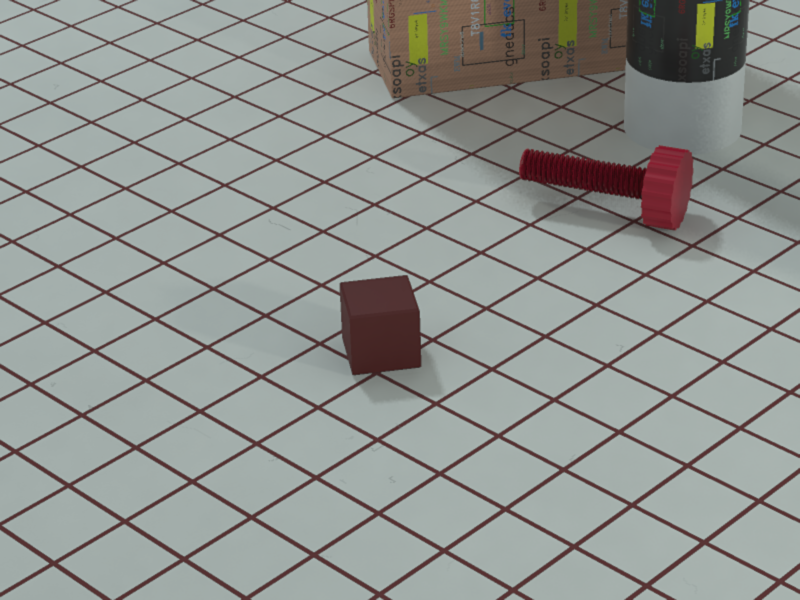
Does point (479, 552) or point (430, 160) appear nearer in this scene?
point (479, 552)

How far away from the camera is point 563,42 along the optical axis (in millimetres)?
1155

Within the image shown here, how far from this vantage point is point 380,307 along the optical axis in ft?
3.001

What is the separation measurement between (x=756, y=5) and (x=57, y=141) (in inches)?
16.10

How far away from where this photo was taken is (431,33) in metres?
1.135

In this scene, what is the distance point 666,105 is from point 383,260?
17.5 cm

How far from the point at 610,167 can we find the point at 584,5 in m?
0.153

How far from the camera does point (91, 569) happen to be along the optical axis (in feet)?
2.683

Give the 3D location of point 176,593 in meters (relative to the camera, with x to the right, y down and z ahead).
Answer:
(-0.083, 0.109, 0.804)

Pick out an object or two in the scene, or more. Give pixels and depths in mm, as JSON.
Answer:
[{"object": "bolt", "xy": [646, 185], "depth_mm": 1004}]

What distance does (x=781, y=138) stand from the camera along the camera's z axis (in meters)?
1.100

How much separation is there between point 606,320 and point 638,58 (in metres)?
0.177

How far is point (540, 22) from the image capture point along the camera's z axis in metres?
1.146

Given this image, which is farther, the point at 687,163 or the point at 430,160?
the point at 430,160

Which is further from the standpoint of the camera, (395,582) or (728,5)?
(728,5)

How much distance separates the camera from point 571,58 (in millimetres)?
1161

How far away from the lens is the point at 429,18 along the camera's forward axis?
113.1cm

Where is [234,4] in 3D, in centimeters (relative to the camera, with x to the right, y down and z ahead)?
(-9.6, -17.2, 126.2)
